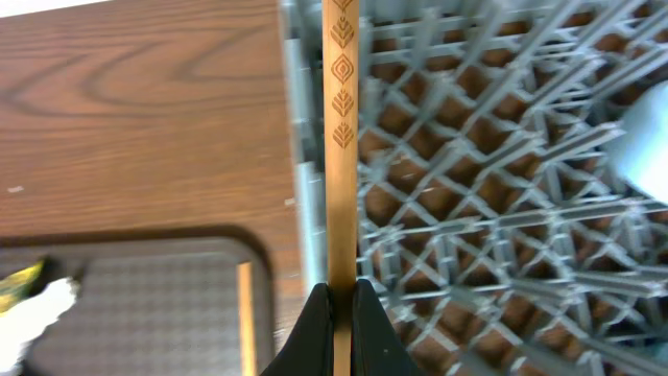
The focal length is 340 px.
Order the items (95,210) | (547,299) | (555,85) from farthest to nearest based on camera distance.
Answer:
(95,210), (555,85), (547,299)

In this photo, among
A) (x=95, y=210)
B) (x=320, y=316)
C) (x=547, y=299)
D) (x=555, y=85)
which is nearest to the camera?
(x=320, y=316)

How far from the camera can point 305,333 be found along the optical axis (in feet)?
0.213

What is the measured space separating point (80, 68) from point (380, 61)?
32.9 centimetres

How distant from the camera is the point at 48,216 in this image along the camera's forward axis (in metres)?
0.344

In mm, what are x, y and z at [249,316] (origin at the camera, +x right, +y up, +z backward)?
(-74, -119, -309)

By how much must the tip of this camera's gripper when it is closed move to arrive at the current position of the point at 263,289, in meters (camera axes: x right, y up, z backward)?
(-0.062, -0.061, -0.218)

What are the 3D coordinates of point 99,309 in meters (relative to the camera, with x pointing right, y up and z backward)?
(-0.222, -0.118, -0.321)

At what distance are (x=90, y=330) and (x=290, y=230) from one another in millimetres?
213

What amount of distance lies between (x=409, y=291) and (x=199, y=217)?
0.688 feet

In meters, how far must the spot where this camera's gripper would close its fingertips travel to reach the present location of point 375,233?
0.213

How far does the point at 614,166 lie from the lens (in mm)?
278

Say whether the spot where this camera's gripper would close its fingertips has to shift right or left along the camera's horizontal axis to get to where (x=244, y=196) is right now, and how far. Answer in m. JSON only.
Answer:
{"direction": "left", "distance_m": 0.084}

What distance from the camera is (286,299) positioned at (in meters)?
0.312

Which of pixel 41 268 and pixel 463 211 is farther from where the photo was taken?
pixel 41 268

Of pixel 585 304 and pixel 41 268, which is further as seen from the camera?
pixel 41 268

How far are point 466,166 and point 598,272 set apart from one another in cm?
14.0

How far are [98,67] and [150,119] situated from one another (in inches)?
3.64

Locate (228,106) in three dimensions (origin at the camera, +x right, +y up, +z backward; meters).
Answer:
(-0.107, 0.083, -0.351)

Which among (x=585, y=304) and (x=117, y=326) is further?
(x=117, y=326)

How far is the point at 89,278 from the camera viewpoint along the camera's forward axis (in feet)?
1.073

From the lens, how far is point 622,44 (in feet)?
1.037

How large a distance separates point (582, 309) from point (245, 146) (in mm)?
335

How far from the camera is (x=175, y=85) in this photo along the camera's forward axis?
360 mm

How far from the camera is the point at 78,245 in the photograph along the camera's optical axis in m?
0.331

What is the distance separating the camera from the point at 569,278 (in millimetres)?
283

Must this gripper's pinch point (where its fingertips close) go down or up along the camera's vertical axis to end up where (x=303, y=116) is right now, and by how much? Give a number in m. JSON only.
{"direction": "up", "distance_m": 0.084}
